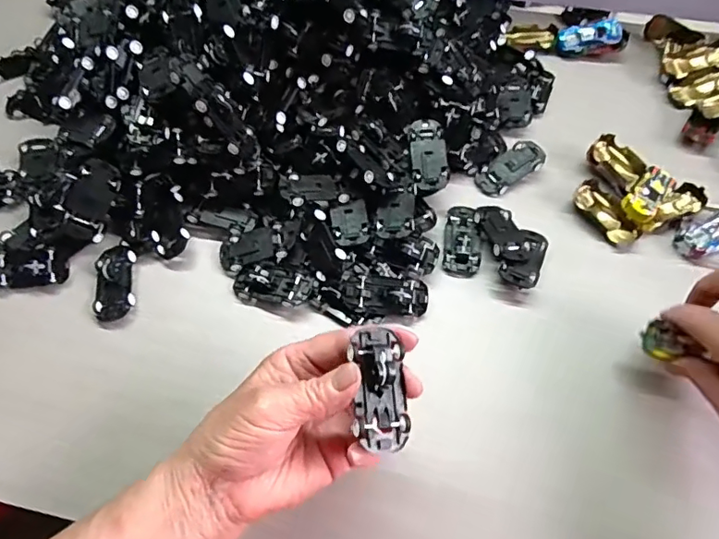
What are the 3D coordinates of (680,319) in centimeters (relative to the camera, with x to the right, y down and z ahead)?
(20.9, 3.3, 33.7)

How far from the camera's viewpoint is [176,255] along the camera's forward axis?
16.57 inches

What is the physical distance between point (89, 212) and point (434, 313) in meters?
0.290

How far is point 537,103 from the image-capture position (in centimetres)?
50.1

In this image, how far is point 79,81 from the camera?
43.7 cm

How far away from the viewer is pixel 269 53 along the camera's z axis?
41.6 cm

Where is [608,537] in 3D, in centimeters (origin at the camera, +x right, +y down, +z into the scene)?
(15.5, 16.7, 32.2)

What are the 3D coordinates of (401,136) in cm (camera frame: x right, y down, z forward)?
(3.7, -11.8, 45.6)

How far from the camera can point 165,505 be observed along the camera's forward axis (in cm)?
26.5

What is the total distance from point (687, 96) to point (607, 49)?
9.1 cm

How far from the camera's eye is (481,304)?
1.351 ft

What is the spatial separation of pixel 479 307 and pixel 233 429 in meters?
0.223

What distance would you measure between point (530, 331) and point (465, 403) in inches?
3.07

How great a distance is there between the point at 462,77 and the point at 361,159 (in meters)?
0.131

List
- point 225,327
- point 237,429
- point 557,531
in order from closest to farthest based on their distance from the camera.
point 237,429, point 557,531, point 225,327

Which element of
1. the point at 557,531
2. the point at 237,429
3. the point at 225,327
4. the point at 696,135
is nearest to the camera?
the point at 237,429

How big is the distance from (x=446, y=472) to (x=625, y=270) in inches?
8.53

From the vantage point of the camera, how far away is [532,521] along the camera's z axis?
1.096 feet

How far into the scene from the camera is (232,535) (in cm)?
27.7

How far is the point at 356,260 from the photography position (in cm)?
41.8

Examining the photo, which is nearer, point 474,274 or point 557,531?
point 557,531

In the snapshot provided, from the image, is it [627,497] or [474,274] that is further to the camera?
[474,274]

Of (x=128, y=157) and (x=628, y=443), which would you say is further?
(x=128, y=157)
